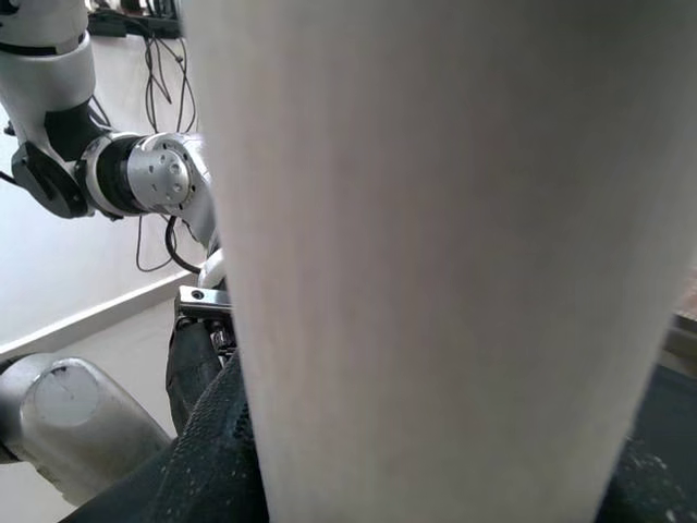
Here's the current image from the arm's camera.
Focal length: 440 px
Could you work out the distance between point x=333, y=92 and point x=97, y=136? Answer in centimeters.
about 37.1 centimeters
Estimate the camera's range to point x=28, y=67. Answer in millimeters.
about 290 millimeters
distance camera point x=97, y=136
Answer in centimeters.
about 35.1 centimeters
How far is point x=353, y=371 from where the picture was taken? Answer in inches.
about 2.3 inches
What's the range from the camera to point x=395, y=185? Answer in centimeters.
about 4.9 centimeters
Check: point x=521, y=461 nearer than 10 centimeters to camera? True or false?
true
